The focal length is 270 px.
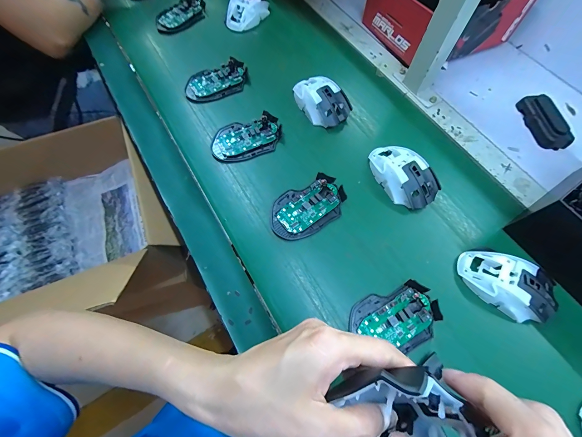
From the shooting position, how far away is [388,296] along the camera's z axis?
340 millimetres

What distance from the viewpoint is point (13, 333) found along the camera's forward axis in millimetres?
217

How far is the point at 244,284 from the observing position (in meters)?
0.349

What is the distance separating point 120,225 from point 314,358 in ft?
2.337

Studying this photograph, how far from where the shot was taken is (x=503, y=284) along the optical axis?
12.82 inches

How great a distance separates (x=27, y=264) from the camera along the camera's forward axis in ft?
2.119

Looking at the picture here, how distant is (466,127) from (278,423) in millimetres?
520

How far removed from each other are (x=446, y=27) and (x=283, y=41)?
29.1cm

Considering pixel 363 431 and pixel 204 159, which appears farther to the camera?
pixel 204 159

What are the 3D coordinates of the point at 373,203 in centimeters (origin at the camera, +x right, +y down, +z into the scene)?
(12.2, -2.3, 39.6)

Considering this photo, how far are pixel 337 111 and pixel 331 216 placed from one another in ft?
0.613

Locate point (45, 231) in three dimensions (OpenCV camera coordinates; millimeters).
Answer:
(-621, 34, 677)

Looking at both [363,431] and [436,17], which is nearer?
[363,431]

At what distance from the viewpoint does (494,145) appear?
450 millimetres

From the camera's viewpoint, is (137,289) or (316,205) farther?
(137,289)

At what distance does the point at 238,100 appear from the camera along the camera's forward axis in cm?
45.8

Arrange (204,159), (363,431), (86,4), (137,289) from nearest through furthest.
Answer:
(363,431) → (204,159) → (86,4) → (137,289)

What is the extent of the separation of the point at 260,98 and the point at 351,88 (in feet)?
0.555

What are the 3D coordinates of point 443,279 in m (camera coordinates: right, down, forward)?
(0.204, 0.081, 0.356)

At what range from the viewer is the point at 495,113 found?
18.85 inches

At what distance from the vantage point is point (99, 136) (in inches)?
27.90

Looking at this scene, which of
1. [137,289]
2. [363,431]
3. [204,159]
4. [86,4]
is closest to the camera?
[363,431]

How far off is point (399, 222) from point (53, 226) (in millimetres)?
820
